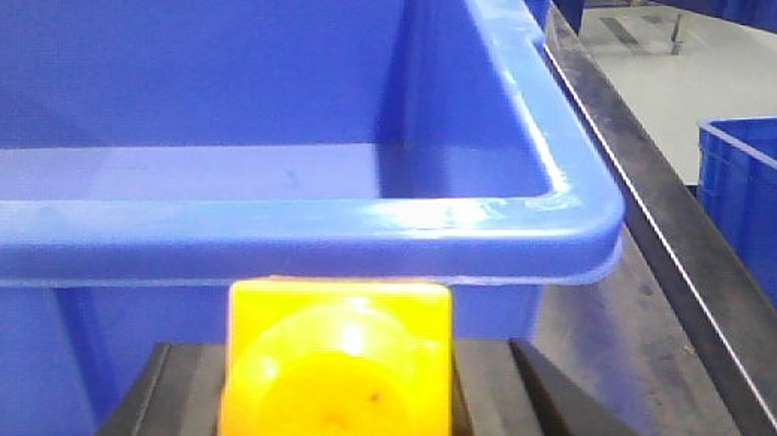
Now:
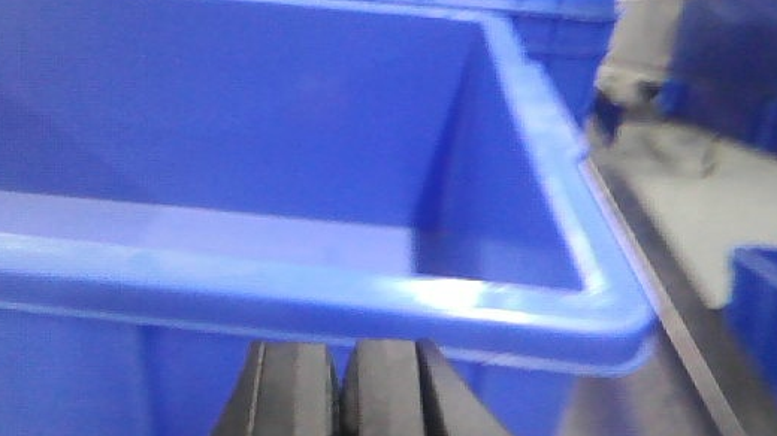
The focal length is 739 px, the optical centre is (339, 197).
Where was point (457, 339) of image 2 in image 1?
[422, 265]
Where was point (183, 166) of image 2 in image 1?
[127, 101]
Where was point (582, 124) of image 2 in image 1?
[542, 10]
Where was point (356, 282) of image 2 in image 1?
[298, 213]
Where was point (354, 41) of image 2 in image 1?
out of view
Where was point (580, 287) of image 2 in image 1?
[547, 188]
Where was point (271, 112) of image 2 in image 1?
[213, 33]
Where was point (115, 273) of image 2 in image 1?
[23, 233]
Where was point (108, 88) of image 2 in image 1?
[33, 25]
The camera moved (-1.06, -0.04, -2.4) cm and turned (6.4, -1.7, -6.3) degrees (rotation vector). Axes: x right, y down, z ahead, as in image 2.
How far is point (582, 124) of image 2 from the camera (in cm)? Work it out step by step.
In image 1: (542, 10)
Lens distortion: small
Without the rotation = (542, 10) rotated by (-6.4, 1.7, 6.3) degrees = (576, 118)
Parallax in x = 576 - 582 = -6 px, too small to triangulate
Depth ≈ 60.1 cm
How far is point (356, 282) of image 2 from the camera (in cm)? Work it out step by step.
In image 1: (298, 213)
Lens distortion: small
Without the rotation = (298, 213) rotated by (-6.4, 1.7, 6.3) degrees = (314, 292)
Parallax in x = 314 - 356 = -42 px
Pixels from centre = 314 - 339 = -25 px
Depth = (focal length × move right - pixels from centre × move ahead) / parallax = (739 × (-1.06) - (-25) × (-2.4)) / (-42) = (-783.34 - 60) / (-42) = -843.34 / (-42) = 20.1 cm
